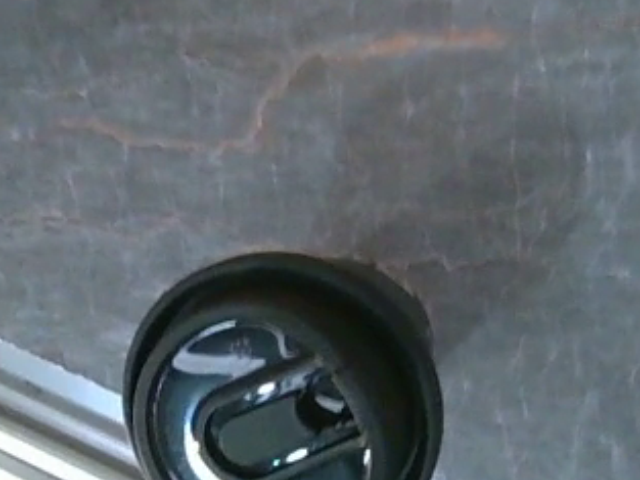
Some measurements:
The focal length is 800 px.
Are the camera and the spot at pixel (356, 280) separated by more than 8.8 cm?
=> Yes.
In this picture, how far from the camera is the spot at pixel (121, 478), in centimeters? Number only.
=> 36
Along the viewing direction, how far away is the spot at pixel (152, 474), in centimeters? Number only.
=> 22
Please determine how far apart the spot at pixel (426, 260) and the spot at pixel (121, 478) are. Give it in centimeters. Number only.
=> 17
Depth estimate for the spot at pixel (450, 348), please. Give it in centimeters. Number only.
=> 32
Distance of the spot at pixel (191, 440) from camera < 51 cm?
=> Yes.
